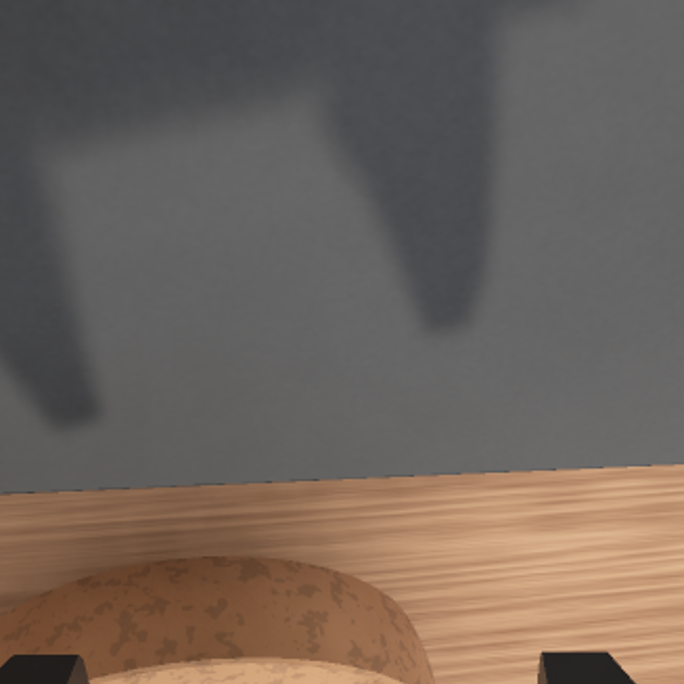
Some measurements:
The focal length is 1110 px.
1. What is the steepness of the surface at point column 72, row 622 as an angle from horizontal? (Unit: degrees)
83°
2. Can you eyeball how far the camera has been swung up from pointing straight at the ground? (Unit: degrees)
48°
